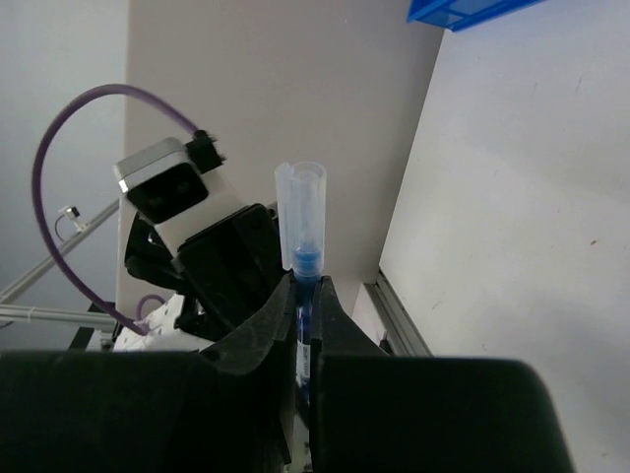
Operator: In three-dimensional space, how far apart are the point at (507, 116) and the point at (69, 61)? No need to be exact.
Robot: about 2.35m
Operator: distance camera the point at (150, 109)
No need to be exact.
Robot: about 0.71m
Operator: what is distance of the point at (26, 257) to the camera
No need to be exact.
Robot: about 2.38m
